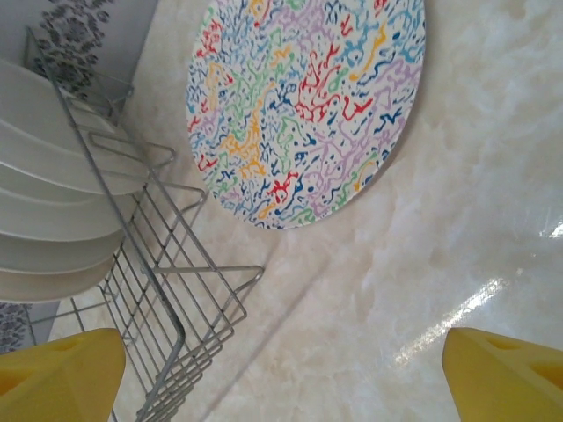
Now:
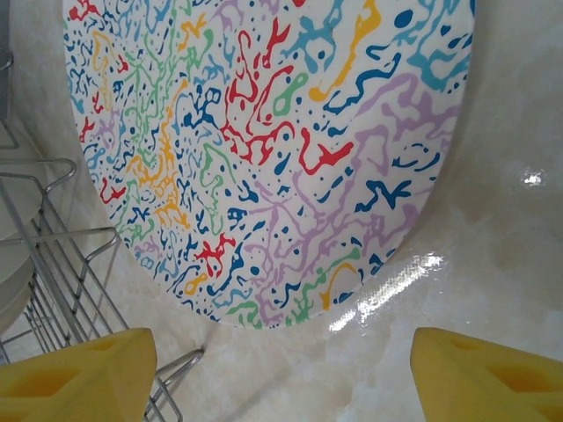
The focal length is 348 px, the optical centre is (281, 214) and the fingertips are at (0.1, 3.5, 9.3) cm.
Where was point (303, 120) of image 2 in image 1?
[345, 91]
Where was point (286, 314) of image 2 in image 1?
[331, 205]
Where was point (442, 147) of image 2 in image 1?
[414, 86]
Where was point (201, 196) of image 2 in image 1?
[277, 150]
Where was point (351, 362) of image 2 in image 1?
[371, 236]
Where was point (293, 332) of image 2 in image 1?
[333, 229]
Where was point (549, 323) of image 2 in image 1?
[474, 173]
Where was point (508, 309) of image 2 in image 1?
[454, 170]
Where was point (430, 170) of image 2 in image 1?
[410, 98]
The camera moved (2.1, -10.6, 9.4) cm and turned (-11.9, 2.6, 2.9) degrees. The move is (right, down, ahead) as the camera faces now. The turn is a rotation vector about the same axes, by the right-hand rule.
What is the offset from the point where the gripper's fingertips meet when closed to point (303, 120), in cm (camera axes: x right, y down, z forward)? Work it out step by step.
Match in image 1: (345, 91)
Lens distortion: small
Without the rotation = (345, 91) rotated by (11.9, -2.6, -2.9) degrees = (326, 0)
Parallax in y = 0 - 120 = -120 px
Pixels from centre = 0 - 214 = -214 px
Depth = (focal length * move down - pixels from centre * move ahead) / parallax = (348 * (-10.6) - (-214) * 9.4) / (-120) = (-3688.8 - (-2011.6)) / (-120) = -1677.2 / (-120) = 14.0 cm
Right of the camera = (x - centre x) * depth / focal length = (303 - 281) * 14.0 / 348 = 0.9 cm
Down from the camera = (y - centre y) * depth / focal length = (120 - 214) * 14.0 / 348 = -3.8 cm
From the fingertips = (right, down, depth) - fingertips = (0.9, -3.8, 14.0) - (0.1, 3.5, 9.3) = (0.8, -7.3, 4.7) cm
Between the fingers? no
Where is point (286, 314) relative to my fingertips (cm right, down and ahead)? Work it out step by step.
Match in image 1: (331, 205)
Lens distortion: small
Without the rotation = (331, 205) rotated by (11.9, -2.6, -2.9) degrees = (314, 129)
Parallax in y = 129 - 314 = -185 px
Pixels from centre = 129 - 214 = -85 px
Depth = (focal length * move down - pixels from centre * move ahead) / parallax = (348 * (-10.6) - (-85) * 9.4) / (-185) = (-3688.8 - (-799)) / (-185) = -2889.8 / (-185) = 15.6 cm
Right of the camera = (x - centre x) * depth / focal length = (286 - 281) * 15.6 / 348 = 0.2 cm
Down from the camera = (y - centre y) * depth / focal length = (314 - 214) * 15.6 / 348 = 4.5 cm
From the fingertips = (right, down, depth) - fingertips = (0.2, 4.5, 15.6) - (0.1, 3.5, 9.3) = (0.1, 1.0, 6.3) cm
Between the fingers? no
